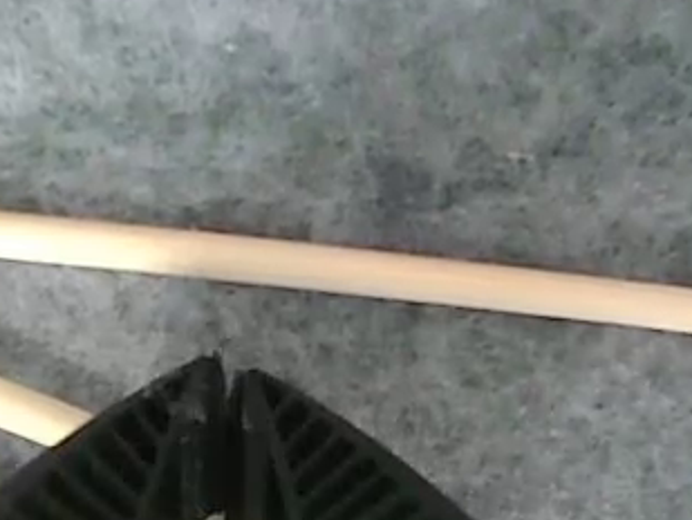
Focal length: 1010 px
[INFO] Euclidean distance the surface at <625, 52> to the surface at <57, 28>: 3 inches
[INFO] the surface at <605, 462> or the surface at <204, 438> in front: the surface at <204, 438>
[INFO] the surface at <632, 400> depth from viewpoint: 5 inches
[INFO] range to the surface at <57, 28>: 5 inches
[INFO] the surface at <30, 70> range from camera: 5 inches
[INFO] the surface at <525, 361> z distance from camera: 5 inches
